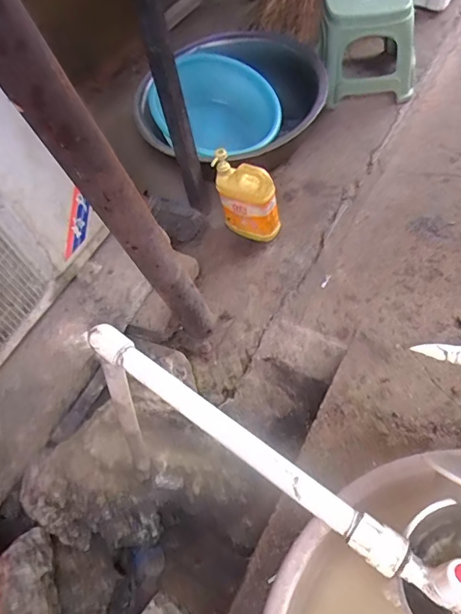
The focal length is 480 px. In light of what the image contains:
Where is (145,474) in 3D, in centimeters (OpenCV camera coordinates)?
(-15.8, 31.5, 91.3)

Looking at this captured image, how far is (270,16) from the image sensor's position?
1.73m

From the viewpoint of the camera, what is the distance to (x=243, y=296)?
1.24 m

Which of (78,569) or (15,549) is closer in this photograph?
(15,549)

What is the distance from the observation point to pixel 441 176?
1.46 metres

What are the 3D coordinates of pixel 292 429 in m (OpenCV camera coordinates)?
(0.139, 0.273, 1.066)

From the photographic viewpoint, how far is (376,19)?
1396 millimetres

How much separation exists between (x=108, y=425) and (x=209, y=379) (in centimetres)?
27.2

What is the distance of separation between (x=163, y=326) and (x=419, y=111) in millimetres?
1135

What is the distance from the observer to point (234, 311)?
121.8 cm

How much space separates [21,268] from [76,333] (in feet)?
0.60

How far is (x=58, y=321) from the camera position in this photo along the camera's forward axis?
3.636 ft

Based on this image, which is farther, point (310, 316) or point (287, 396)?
point (310, 316)

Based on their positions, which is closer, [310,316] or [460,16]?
[310,316]

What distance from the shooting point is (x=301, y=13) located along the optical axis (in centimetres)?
169.5

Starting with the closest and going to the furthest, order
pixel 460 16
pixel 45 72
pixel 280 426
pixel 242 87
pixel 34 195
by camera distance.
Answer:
1. pixel 45 72
2. pixel 34 195
3. pixel 280 426
4. pixel 242 87
5. pixel 460 16

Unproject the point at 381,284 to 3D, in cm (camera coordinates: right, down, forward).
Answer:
(39.8, -5.9, 125.9)

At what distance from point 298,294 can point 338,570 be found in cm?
67.2

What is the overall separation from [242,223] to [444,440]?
715 mm

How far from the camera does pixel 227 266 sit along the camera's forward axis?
4.327 feet

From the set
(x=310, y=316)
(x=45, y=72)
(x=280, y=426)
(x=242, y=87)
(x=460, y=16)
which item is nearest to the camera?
(x=45, y=72)

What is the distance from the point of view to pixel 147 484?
926 mm

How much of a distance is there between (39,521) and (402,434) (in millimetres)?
695
